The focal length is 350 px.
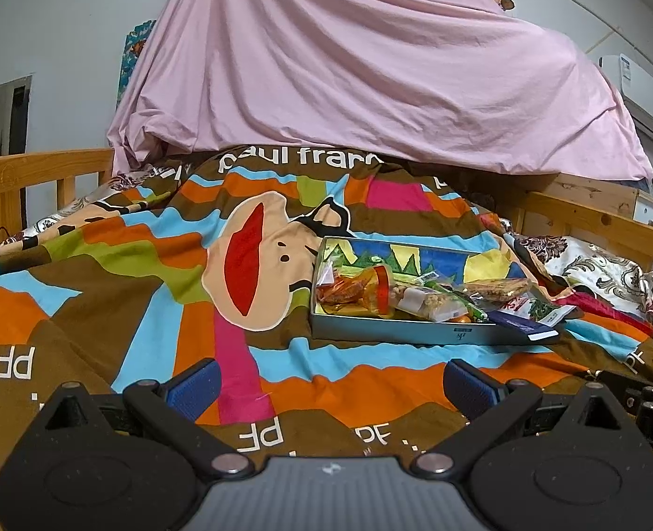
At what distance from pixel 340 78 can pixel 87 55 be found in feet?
3.25

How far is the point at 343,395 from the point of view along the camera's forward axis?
290mm

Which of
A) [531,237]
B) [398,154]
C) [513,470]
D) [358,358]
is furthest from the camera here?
[398,154]

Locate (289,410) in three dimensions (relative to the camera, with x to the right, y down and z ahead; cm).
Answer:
(-2.7, 10.3, 23.3)

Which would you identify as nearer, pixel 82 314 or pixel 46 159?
pixel 82 314

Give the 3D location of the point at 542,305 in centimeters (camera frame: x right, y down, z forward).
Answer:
(28.1, 5.0, 38.8)

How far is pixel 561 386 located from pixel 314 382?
0.26 m

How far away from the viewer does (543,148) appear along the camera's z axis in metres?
0.74

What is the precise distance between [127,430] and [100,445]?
0.095ft

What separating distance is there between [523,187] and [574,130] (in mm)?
233

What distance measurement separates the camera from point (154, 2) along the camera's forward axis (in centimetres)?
87.7

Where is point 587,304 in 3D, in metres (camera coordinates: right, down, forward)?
(0.405, 0.057, 0.427)

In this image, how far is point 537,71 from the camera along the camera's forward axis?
2.310 ft

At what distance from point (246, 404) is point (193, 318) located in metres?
0.15

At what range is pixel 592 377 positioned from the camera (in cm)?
29.0

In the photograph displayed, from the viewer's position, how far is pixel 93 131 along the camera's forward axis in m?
0.99

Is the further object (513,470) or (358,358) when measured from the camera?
(358,358)

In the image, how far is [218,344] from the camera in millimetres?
323

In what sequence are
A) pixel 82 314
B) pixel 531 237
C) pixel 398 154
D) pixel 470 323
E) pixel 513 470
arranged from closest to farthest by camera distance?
pixel 513 470 < pixel 82 314 < pixel 470 323 < pixel 531 237 < pixel 398 154

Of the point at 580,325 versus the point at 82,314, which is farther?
the point at 580,325

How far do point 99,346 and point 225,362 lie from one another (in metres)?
0.12

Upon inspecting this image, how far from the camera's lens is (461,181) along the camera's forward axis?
1.08 meters

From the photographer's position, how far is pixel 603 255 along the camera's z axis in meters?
0.52
